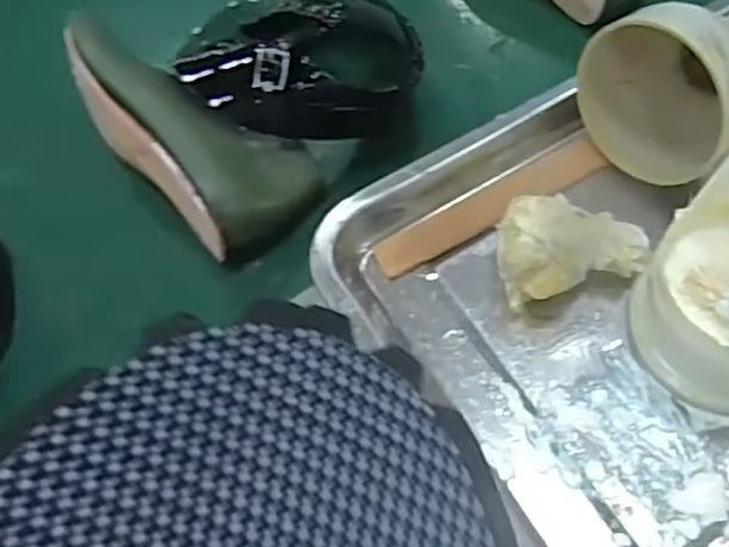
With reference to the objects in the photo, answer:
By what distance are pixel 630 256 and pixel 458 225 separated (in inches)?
3.84

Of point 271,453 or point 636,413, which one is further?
point 636,413

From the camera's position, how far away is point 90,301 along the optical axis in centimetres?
48.9

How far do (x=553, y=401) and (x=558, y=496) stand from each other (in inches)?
1.72

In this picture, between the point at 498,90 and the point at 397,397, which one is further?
the point at 498,90

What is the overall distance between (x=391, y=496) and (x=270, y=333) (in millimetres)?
57

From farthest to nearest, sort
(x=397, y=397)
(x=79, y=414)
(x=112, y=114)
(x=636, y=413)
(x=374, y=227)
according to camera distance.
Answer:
(x=112, y=114) > (x=374, y=227) > (x=636, y=413) > (x=397, y=397) > (x=79, y=414)

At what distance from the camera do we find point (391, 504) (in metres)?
0.214

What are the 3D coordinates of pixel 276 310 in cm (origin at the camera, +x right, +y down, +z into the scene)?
(-2.3, 1.0, 21.5)

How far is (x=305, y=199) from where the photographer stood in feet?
1.577

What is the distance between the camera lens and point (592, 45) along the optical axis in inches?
14.57

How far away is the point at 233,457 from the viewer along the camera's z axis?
0.679 ft

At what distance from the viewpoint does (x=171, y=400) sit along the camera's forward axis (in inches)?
8.04

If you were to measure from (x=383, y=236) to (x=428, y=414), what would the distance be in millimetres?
200

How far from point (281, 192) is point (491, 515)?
294mm

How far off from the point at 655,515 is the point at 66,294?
1.190ft

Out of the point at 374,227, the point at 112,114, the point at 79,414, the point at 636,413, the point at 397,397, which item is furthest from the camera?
the point at 112,114

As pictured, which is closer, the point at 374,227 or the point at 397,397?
the point at 397,397

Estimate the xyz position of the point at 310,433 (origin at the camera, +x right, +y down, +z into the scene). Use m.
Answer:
(-0.013, 0.043, 0.213)

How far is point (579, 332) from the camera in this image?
1.196 ft

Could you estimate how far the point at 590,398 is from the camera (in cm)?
34.7

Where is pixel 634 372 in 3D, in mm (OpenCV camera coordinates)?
(132, 49, 348)

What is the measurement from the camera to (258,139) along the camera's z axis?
1.579 feet
